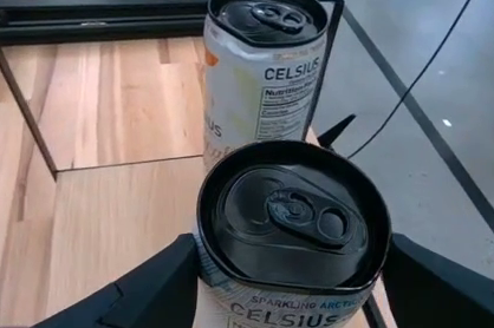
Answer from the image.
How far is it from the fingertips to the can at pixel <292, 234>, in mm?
6 mm.
